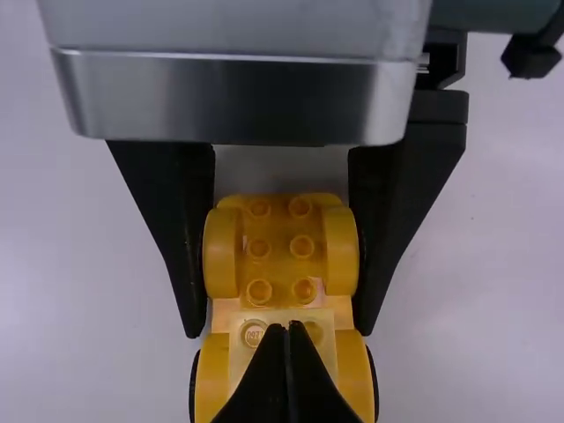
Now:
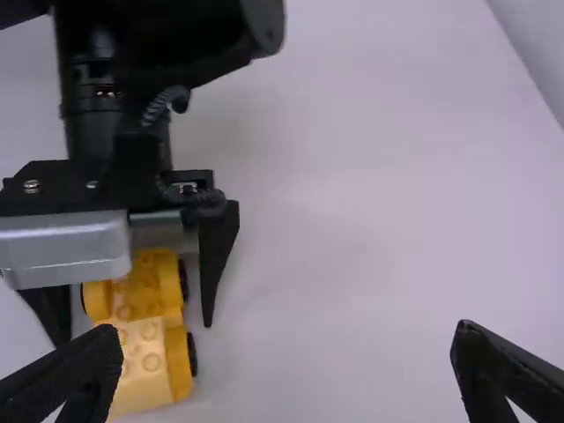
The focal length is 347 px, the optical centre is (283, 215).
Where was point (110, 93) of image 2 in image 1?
moved
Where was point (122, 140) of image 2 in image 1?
moved
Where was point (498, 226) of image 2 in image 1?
out of view
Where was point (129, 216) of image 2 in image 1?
on the gripper
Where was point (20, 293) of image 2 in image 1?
moved
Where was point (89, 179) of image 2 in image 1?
moved
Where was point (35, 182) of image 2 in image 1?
moved
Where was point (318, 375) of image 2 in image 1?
out of view
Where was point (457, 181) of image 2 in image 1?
out of view
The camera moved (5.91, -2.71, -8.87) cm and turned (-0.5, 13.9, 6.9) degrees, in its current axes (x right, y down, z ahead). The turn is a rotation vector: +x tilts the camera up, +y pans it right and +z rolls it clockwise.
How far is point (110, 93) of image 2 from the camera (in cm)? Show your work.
In image 1: it moved, so can't triangulate
Depth by eye ≈ 16.1 cm
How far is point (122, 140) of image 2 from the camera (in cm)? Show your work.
In image 1: it moved, so can't triangulate
Depth by eye ≈ 14.0 cm
